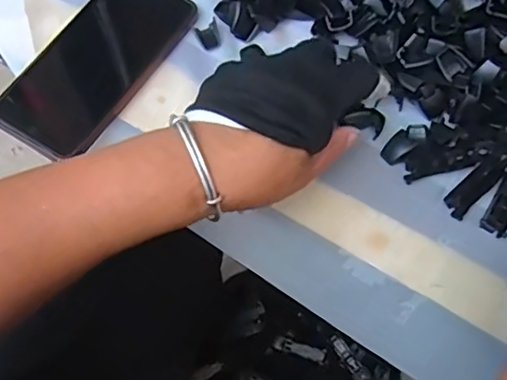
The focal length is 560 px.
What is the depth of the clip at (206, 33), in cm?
43.4
